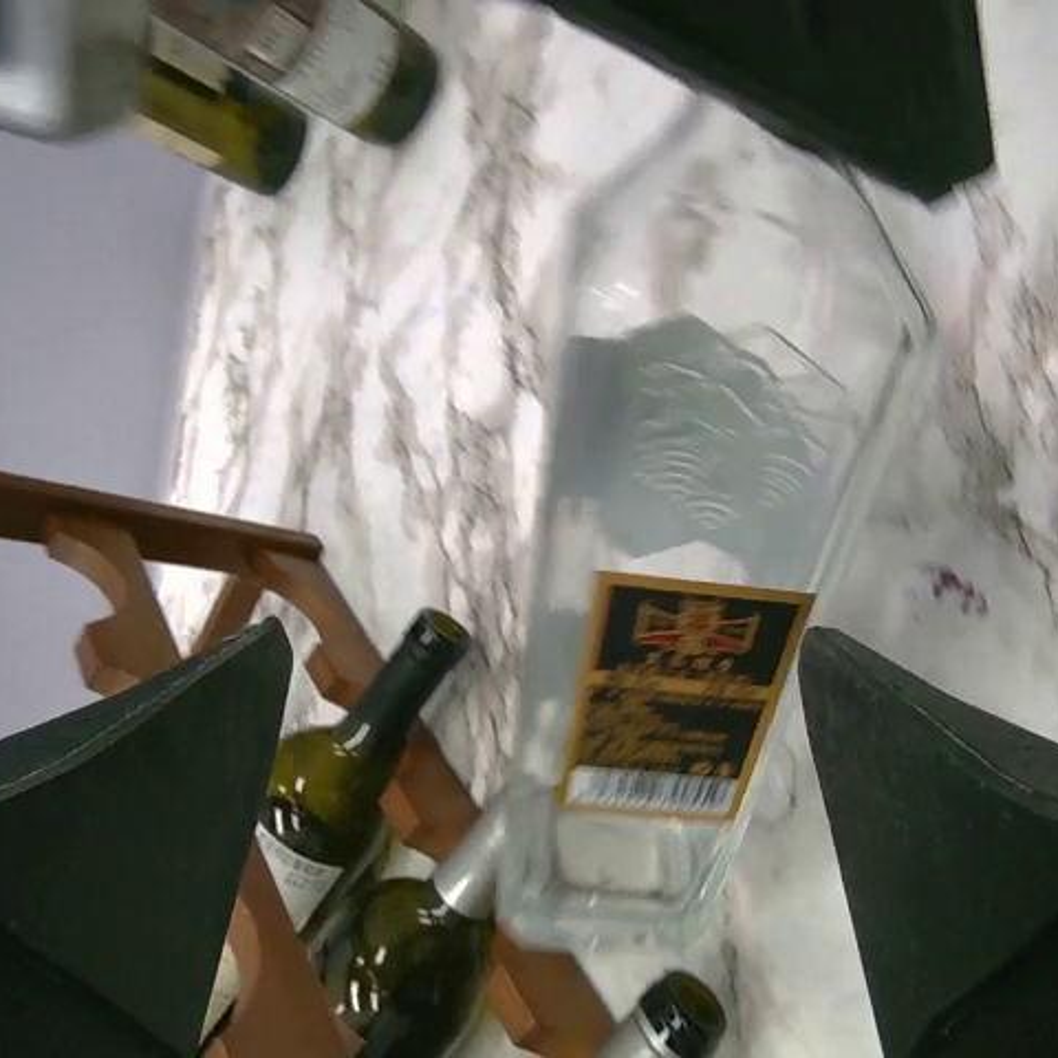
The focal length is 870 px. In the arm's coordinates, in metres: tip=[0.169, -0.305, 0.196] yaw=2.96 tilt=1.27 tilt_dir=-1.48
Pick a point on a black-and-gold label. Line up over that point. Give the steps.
Black-and-gold label: pixel (686, 666)
Going straight down, the gripper lands at: (674, 672)
Error right in the picture ≈ 0.002 m
Error up in the picture ≈ 0.002 m
Picture right, in the arm's axes = (cos(yaw), sin(yaw)) = (cos(2.96), sin(2.96)) = (-0.984, 0.181)
Picture up, in the arm's axes = (-sin(yaw), cos(yaw)) = (-0.181, -0.984)
Move = error right × picture right + error up × picture up = 0.002 × (-0.984, 0.181) + 0.002 × (-0.181, -0.984) = (-0.002, -0.002) m
Target = tip + move = (0.169, -0.305) + (-0.002, -0.002) = (0.167, -0.307) m
Distance to move = √((-0.002)² + (-0.002)²) = 0.003 m
Lined up already (within 0.02 m)? 0.003 < 0.02, so yes
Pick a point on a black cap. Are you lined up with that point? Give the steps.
Black cap: pixel (686, 1019)
Going straight down, the gripper lands at: (674, 672)
Error right in the picture ≈ -0.076 m
Error up in the picture ≈ -0.092 m
Picture right, in the arm's axes = (cos(yaw), sin(yaw)) = (cos(2.96), sin(2.96)) = (-0.984, 0.181)
Picture up, in the arm's axes = (-sin(yaw), cos(yaw)) = (-0.181, -0.984)
Move = error right × picture right + error up × picture up = -0.076 × (-0.984, 0.181) + (-0.092) × (-0.181, -0.984) = (0.091, 0.077) m
Target = tip + move = (0.169, -0.305) + (0.091, 0.077) = (0.260, -0.228) m
Distance to move = √(0.091² + 0.077²) = 0.119 m
Lined up (within 0.02 m)? 0.119 ≥ 0.02, so no
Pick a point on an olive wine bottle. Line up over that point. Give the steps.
Olive wine bottle: pixel (406, 957)
Going straight down, the gripper lands at: (674, 672)
Error right in the picture ≈ -0.197 m
Error up in the picture ≈ -0.084 m
Picture right, in the arm's axes = (cos(yaw), sin(yaw)) = (cos(2.96), sin(2.96)) = (-0.984, 0.181)
Picture up, in the arm's axes = (-sin(yaw), cos(yaw)) = (-0.181, -0.984)
Move = error right × picture right + error up × picture up = -0.197 × (-0.984, 0.181) + (-0.084) × (-0.181, -0.984) = (0.209, 0.047) m
Target = tip + move = (0.169, -0.305) + (0.209, 0.047) = (0.378, -0.258) m
Distance to move = √(0.209² + 0.047²) = 0.214 m
Lined up already (within 0.02 m)? 0.214 ≥ 0.02, so no
